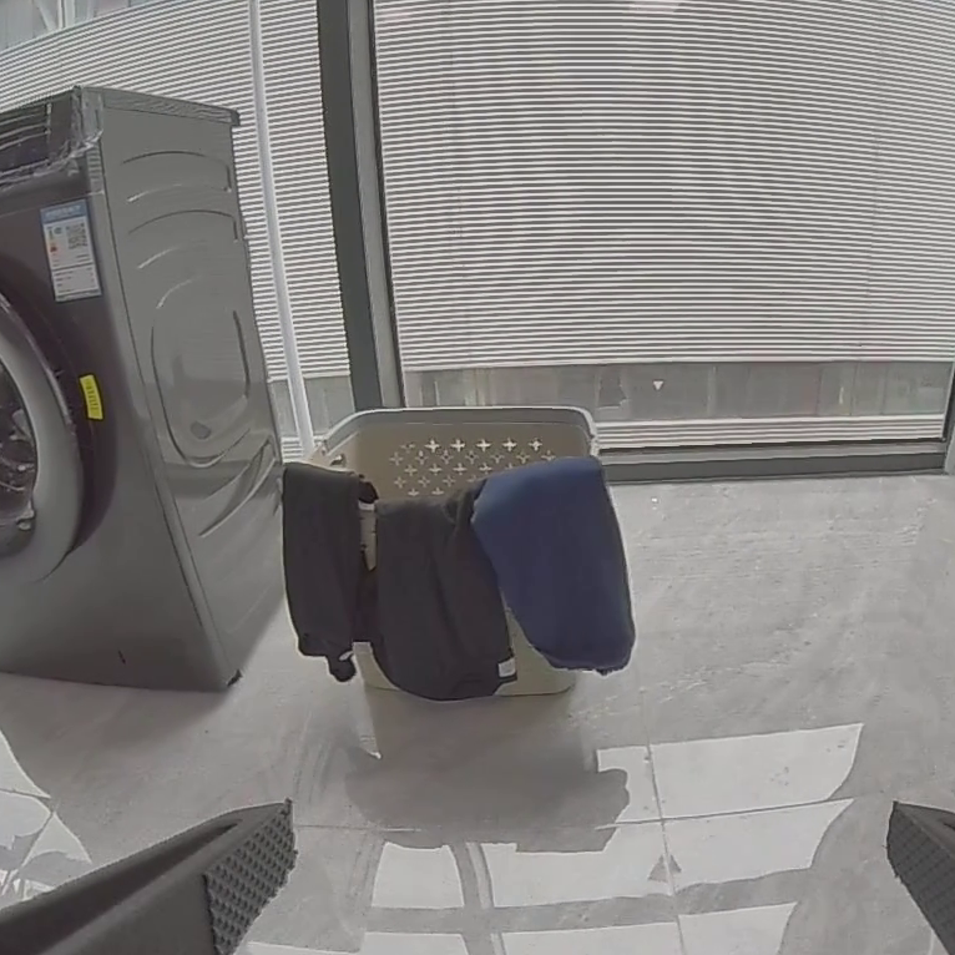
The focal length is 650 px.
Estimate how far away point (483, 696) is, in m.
0.83
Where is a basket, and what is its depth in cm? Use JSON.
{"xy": [410, 449], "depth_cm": 98.4}
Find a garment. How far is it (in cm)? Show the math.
Location: (551, 536)
Edge pixels: (531, 465), (582, 668)
Span in the image = sqrt((582 - 531)^2 + (668 - 465)^2) = 209 px
True span ≈ 24.4 cm
Distance = focal length * true span / span in the image = 650 * 24.4 / 209 = 75.9 cm
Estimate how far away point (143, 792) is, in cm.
70.8
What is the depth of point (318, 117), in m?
1.19
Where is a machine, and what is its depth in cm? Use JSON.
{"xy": [36, 283], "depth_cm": 60.3}
